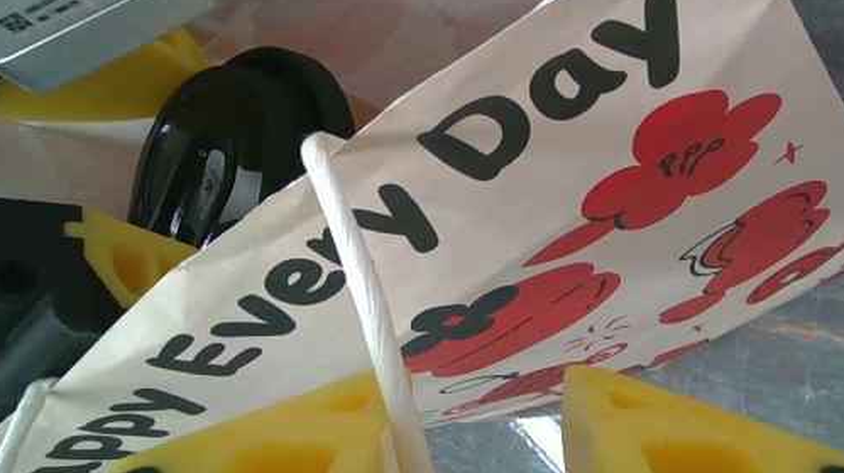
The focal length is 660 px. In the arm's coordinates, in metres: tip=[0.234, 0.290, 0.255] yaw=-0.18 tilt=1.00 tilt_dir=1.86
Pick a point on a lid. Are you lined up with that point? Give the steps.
Lid: pixel (224, 152)
Going straight down, the gripper lands at: (817, 407)
Error right in the image ≈ -0.096 m
Error up in the image ≈ 0.063 m
Image right, in the arm's axes = (cos(yaw), sin(yaw)) = (cos(-0.18), sin(-0.18)) = (0.984, -0.179)
Image up, in the arm's axes = (-sin(yaw), cos(yaw)) = (0.179, 0.984)
Move = error right × image right + error up × image up = -0.096 × (0.984, -0.179) + 0.063 × (0.179, 0.984) = (-0.083, 0.079) m
Goal = tip + move = (0.234, 0.290) + (-0.083, 0.079) = (0.151, 0.369) m
Distance to move = √((-0.083)² + 0.079²) = 0.115 m
Lined up (within 0.02 m)? 0.115 ≥ 0.02, so no
